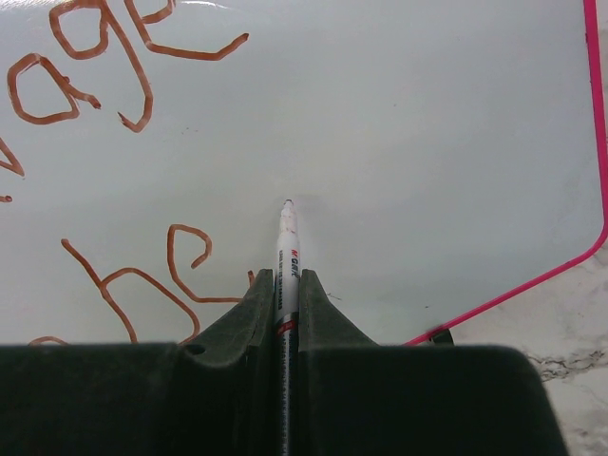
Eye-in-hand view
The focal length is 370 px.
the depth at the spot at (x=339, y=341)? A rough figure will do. Roughly 8cm.
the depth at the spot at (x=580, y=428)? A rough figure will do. Roughly 28cm.
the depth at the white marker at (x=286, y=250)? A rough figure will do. Roughly 15cm.
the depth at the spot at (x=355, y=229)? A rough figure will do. Roughly 21cm.
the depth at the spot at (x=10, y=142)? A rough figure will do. Roughly 17cm.
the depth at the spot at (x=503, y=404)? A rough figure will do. Roughly 3cm.
